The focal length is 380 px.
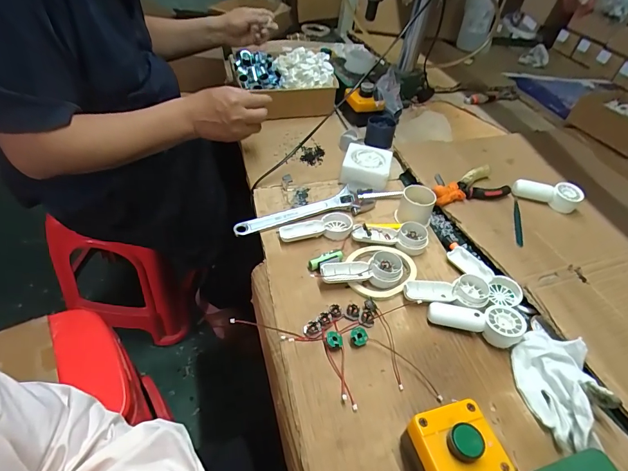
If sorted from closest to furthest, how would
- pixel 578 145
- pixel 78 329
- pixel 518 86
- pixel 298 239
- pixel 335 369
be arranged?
pixel 335 369 < pixel 298 239 < pixel 78 329 < pixel 578 145 < pixel 518 86

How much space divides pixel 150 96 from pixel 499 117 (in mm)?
801

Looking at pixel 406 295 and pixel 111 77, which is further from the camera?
pixel 111 77

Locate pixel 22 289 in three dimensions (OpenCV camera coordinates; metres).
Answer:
(-0.925, 0.171, 1.202)

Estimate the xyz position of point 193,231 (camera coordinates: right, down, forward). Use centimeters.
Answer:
(-26.5, -0.8, 83.6)

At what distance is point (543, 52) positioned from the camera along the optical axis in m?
1.29

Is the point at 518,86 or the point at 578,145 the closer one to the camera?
the point at 578,145

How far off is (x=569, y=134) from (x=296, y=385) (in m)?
0.89

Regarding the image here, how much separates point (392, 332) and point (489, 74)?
43.11 inches

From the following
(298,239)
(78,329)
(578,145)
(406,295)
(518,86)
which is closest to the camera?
(406,295)

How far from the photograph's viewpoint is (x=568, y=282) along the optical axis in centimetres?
54.7

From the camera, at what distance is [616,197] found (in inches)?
29.20

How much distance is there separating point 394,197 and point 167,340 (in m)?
0.86

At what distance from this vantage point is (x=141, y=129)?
630 mm

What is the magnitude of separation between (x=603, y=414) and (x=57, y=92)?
80.4 cm

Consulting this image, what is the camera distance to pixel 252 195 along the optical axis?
2.067 feet

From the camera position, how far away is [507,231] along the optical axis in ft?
1.98

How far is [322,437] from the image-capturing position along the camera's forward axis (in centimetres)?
37.3

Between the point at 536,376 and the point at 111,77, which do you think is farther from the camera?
the point at 111,77

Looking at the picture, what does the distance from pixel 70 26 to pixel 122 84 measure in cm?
11.5

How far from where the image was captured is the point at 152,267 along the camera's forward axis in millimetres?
1010

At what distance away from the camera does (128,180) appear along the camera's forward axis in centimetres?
70.9

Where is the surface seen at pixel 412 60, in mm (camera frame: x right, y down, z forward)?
(237, -420, 910)
